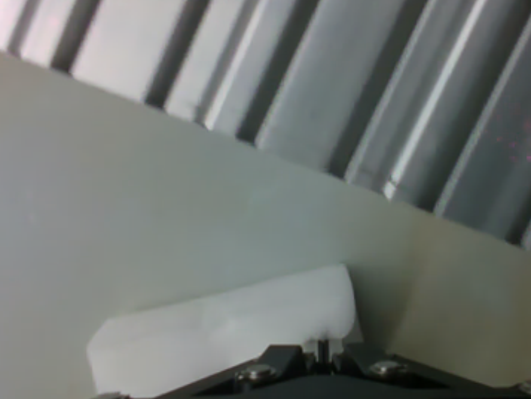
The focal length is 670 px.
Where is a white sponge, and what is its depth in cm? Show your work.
Position in the image: (159, 347)
Opposite edges: (92, 367), (353, 303)
Size in pixels = sqrt((353 - 92)^2 + (367 - 303)^2) = 269 px
True size ≈ 9.6 cm
Depth = focal length * true size / size in pixels = 670 * 9.6 / 269 = 23.9 cm
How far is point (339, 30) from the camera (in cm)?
27.1
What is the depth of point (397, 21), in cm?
27.1
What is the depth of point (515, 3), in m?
0.27
